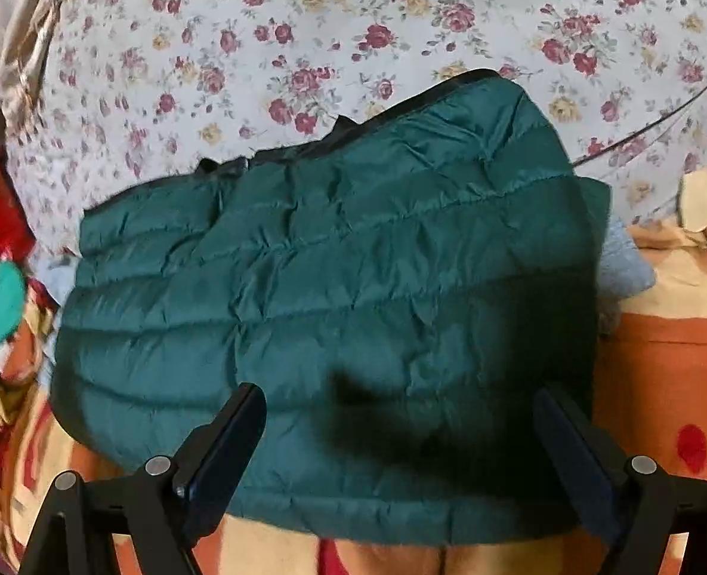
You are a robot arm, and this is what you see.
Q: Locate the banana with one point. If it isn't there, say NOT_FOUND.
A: NOT_FOUND
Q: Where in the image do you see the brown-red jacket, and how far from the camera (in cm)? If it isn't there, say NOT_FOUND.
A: NOT_FOUND
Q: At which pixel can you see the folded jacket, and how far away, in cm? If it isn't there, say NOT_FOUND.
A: (330, 295), 18.1 centimetres
